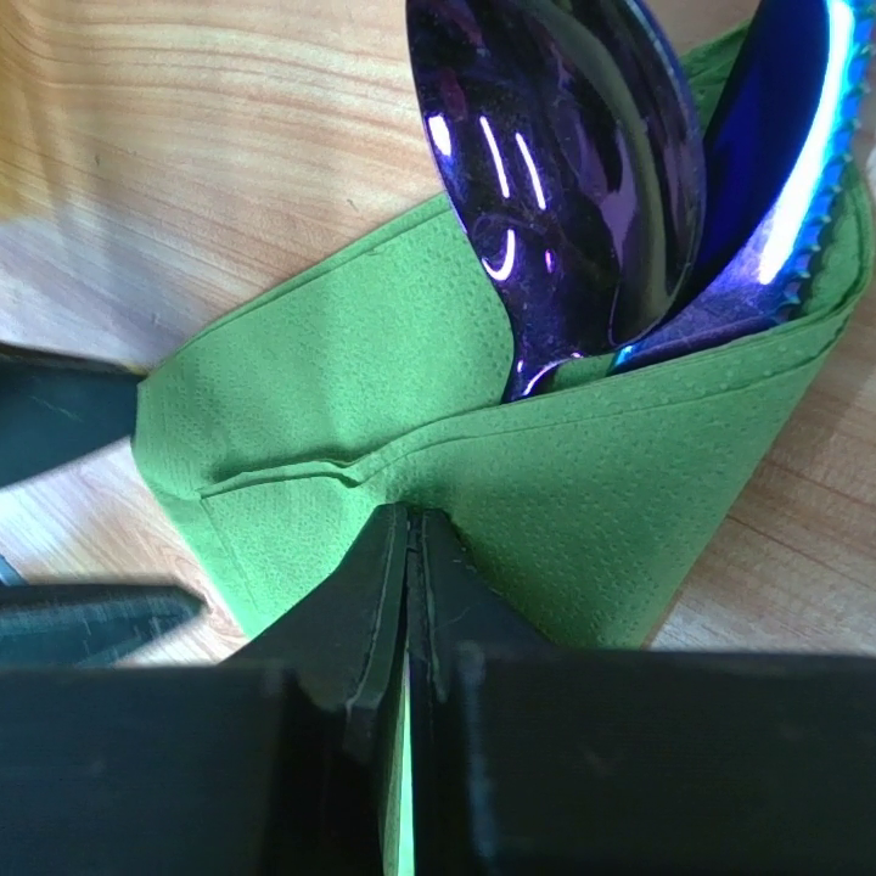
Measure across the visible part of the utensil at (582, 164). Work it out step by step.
Real span: about 3.0 cm
Edge pixels: (453, 202), (699, 131)
Apparent span = sqrt((699 - 453)^2 + (202 - 131)^2) = 256 px
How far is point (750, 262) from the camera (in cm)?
8.3
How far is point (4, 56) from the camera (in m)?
0.188
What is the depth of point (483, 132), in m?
0.090
